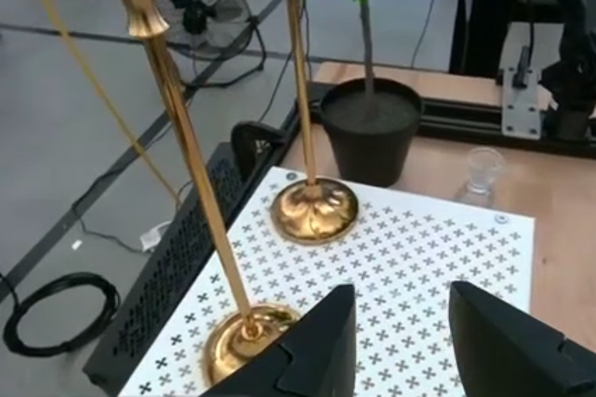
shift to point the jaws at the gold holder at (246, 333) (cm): left 7.5, down 9.7
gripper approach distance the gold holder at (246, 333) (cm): 12.9
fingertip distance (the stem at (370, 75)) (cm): 41.8
